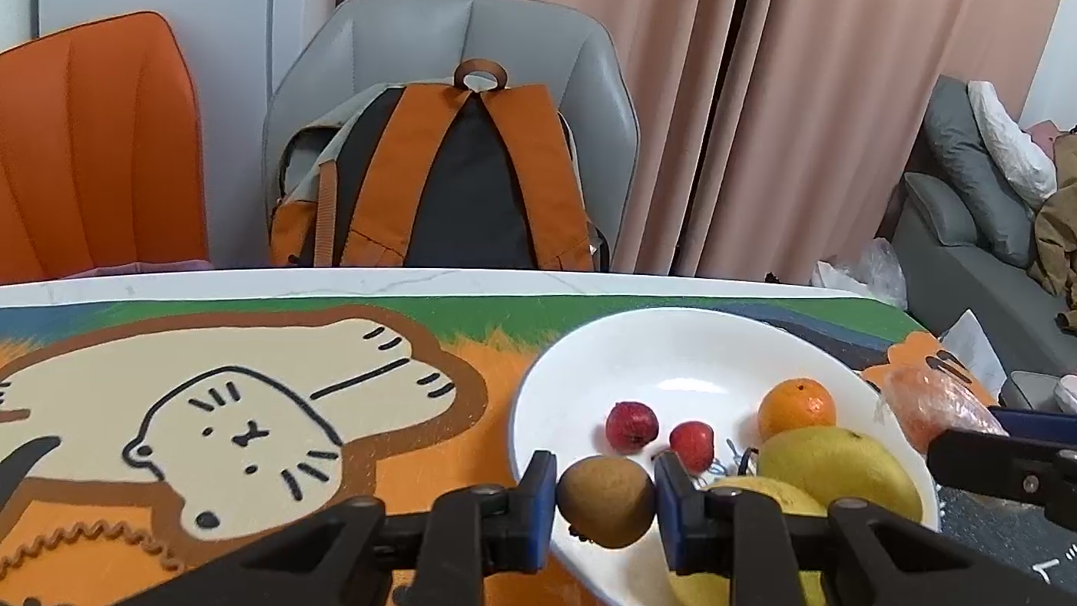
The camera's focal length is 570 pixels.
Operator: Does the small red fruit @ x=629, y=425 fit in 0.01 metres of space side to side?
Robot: nope
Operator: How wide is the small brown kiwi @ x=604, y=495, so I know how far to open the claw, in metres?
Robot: ~0.021 metres
